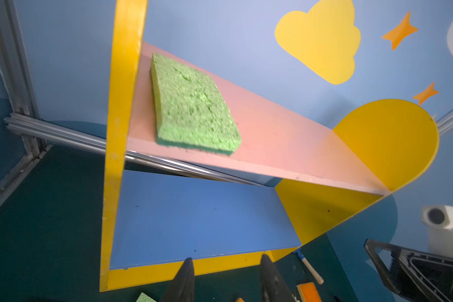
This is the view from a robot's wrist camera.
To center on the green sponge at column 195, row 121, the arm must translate left.
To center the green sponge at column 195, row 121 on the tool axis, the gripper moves 2.2 centimeters to the left and 5.7 centimeters up.
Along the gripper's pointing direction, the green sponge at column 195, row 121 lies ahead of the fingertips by 7.0 centimeters.
